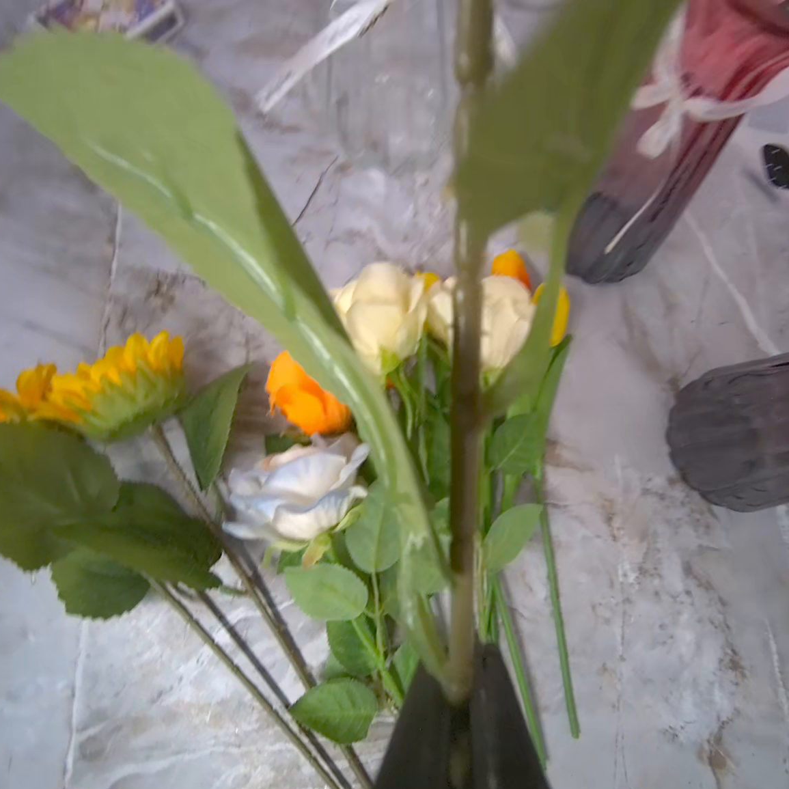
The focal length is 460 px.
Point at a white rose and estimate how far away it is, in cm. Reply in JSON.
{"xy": [287, 499], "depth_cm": 25.7}
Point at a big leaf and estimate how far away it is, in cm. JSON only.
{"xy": [42, 479], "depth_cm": 25.6}
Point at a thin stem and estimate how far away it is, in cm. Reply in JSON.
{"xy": [192, 621], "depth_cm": 29.6}
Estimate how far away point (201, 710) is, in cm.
28.9
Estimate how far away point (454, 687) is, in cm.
7.7
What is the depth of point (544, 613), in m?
0.328
